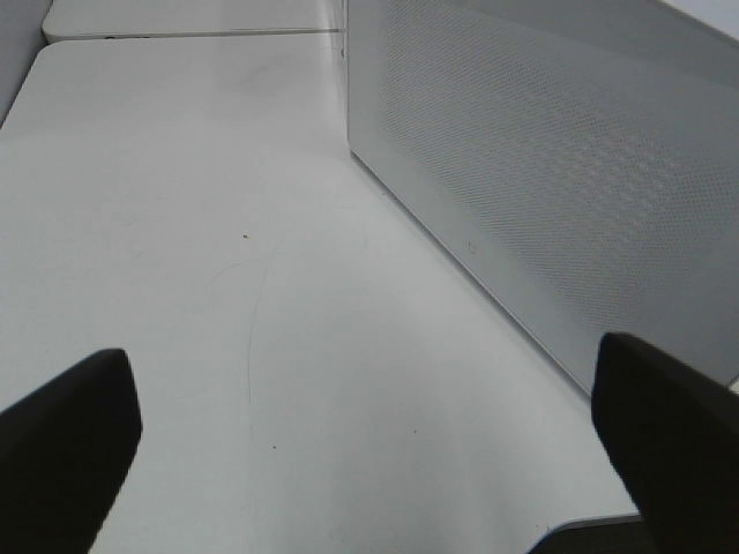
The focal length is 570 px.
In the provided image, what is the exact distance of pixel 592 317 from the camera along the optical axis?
0.34 meters

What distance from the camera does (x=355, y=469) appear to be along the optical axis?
0.36 m

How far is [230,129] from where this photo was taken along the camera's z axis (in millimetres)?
578

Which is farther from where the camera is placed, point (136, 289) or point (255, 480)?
point (136, 289)

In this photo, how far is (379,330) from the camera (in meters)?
0.42

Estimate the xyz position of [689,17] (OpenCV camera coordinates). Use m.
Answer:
(0.123, -0.089, 0.219)

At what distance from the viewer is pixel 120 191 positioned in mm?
520

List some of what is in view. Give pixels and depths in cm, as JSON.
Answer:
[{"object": "perforated white panel", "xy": [555, 173], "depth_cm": 31.8}]

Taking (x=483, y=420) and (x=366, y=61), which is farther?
(x=366, y=61)

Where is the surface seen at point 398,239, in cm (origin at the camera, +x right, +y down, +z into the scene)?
(2.7, -1.0, 48.3)

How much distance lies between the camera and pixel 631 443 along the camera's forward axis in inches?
4.26

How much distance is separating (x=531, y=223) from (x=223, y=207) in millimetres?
277

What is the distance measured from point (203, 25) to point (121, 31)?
0.320 feet

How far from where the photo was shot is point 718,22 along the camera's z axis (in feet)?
0.69

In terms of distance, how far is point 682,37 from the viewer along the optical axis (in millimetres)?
226

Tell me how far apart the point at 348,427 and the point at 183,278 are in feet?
0.60

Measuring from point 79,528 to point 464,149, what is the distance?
1.079 feet

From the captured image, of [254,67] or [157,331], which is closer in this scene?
[157,331]
